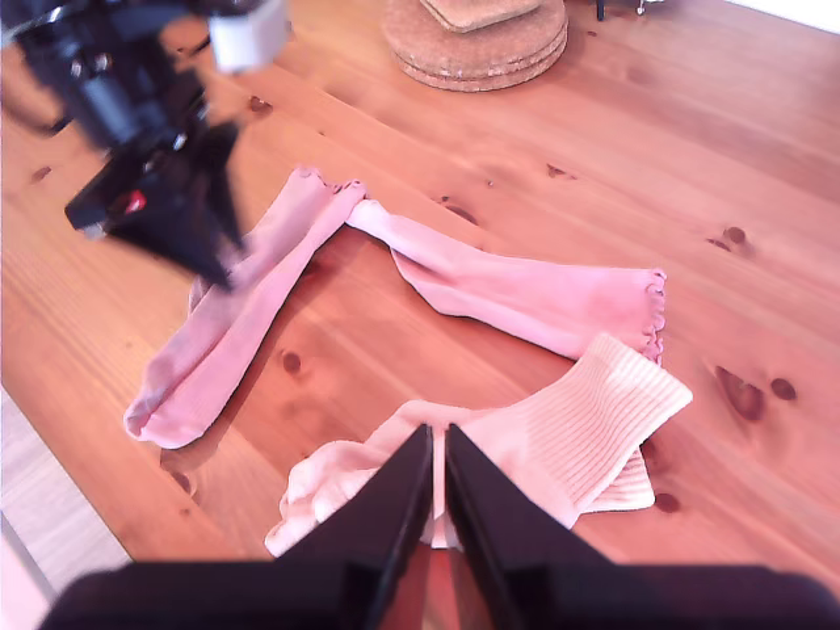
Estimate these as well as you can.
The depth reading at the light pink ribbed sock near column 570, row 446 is 0.335 meters.
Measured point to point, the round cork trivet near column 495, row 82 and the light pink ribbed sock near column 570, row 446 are 0.369 meters apart.
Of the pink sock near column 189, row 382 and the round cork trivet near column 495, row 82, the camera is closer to the pink sock.
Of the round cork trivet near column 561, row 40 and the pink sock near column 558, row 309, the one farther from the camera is the round cork trivet.
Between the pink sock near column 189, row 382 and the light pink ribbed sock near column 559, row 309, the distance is 0.245 meters.
